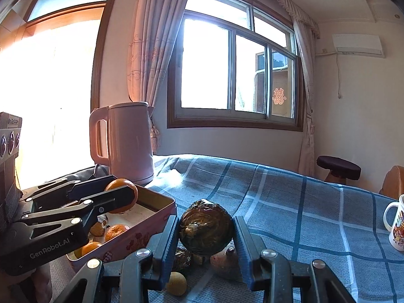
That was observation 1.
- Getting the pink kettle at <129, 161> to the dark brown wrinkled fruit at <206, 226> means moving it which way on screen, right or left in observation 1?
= right
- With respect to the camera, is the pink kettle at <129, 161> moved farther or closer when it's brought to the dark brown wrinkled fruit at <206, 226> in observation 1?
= closer
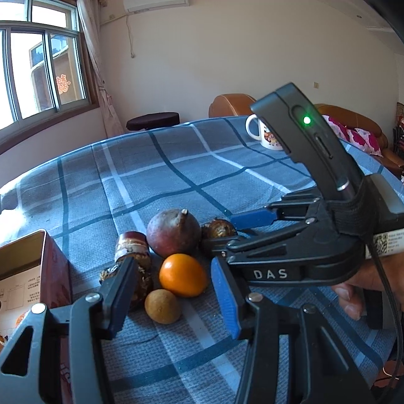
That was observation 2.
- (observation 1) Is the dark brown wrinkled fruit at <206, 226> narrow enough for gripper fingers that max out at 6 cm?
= yes
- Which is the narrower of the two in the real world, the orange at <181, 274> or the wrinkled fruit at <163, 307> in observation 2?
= wrinkled fruit
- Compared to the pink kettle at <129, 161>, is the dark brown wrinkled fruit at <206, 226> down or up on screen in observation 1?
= down
